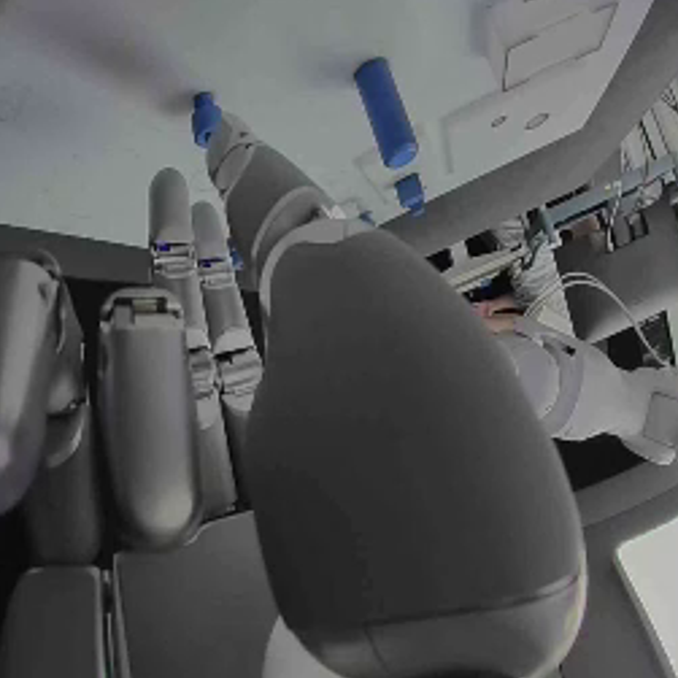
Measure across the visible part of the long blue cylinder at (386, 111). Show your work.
Actual span ≈ 4.2 cm
Endpoints: (369, 60), (404, 165)
Span in pixels = √((404 - 369)² + (165 - 60)²) = 111 px
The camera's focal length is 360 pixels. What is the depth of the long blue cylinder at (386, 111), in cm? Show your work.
Distance from the camera = focal length · actual span / span in pixels = 360 · 4.2 / 111 = 13.6 cm
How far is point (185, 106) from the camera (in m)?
0.151
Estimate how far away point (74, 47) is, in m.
0.099
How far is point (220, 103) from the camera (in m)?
0.157
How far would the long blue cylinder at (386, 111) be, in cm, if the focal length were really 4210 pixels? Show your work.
Distance from the camera = focal length · actual span / span in pixels = 4210 · 4.2 / 111 = 159.3 cm
